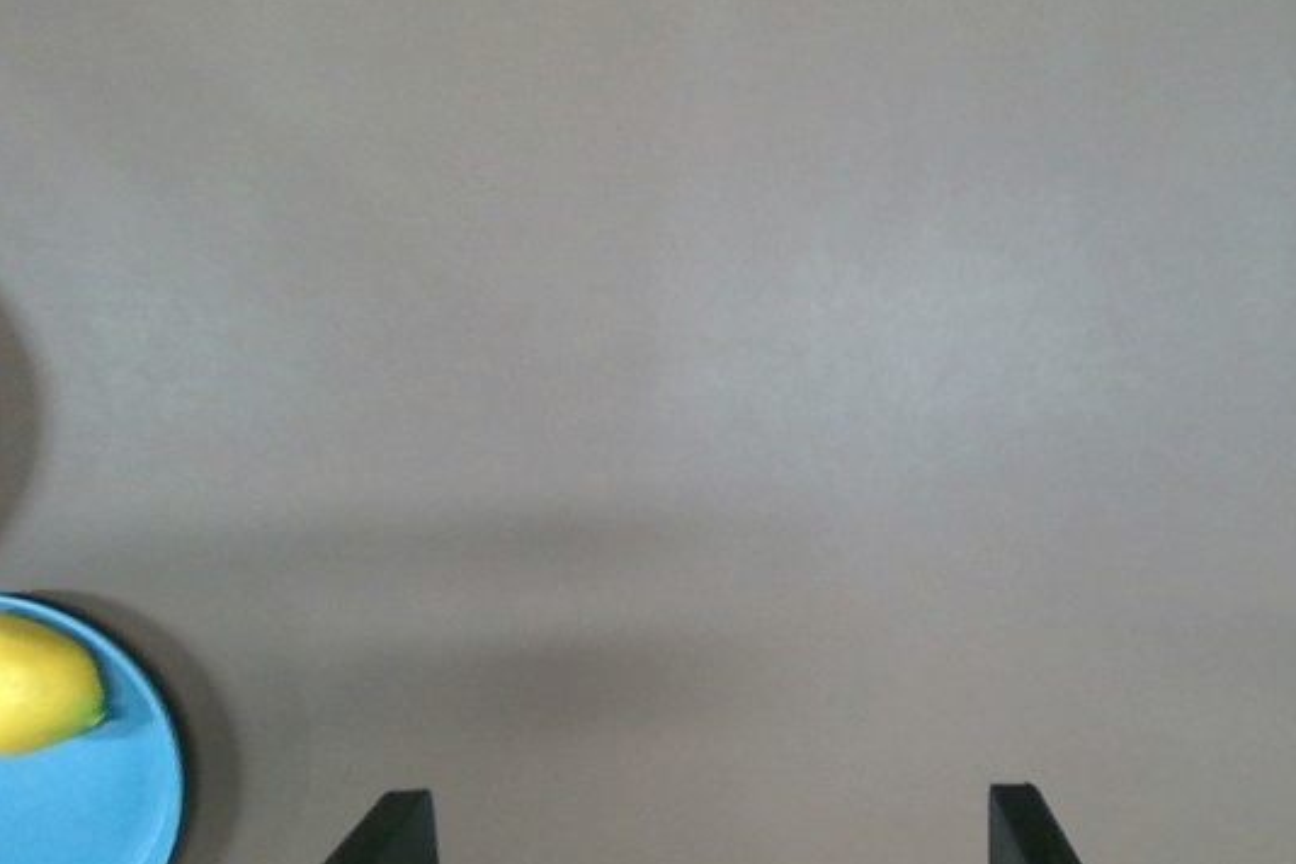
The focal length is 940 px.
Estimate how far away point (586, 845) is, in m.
0.505
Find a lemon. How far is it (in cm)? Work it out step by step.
Position in the image: (37, 683)
Edges: (50, 627), (50, 746)
Size in pixels = 746 - 627 = 119 px
Physical size ≈ 5.8 cm
Distance = focal length · physical size / size in pixels = 940 · 5.8 / 119 = 45.8 cm
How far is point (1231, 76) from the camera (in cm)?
49.2
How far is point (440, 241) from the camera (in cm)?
48.7
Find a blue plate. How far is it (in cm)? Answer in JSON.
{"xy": [108, 843], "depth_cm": 48.6}
